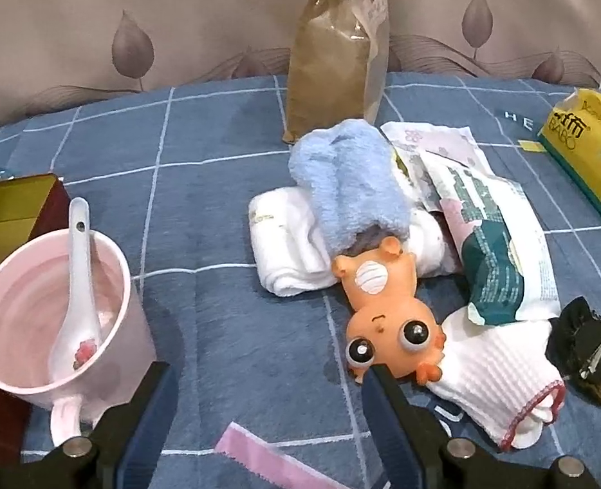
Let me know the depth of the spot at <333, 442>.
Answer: 19.2 centimeters or so.
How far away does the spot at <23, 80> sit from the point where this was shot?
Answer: 37.7 centimeters or so.
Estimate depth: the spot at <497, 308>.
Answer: Depth: 21.1 centimeters.
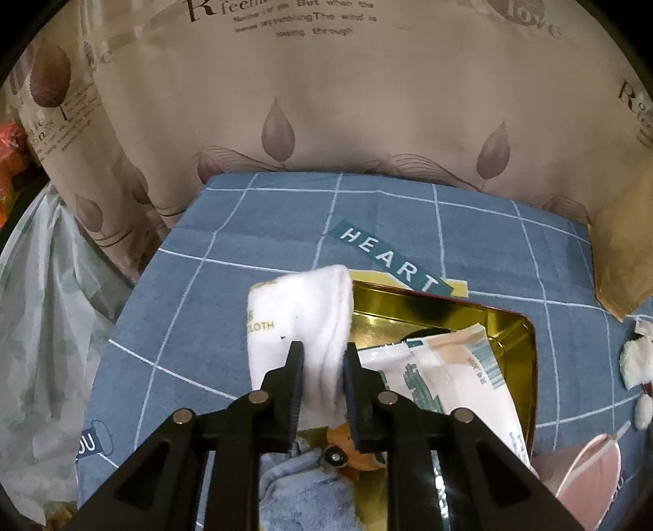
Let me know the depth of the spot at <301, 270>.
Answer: 23.7 centimeters or so.
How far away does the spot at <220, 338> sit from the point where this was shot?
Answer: 20.4 centimeters or so.
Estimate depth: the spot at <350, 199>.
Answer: Depth: 28.4 centimeters.
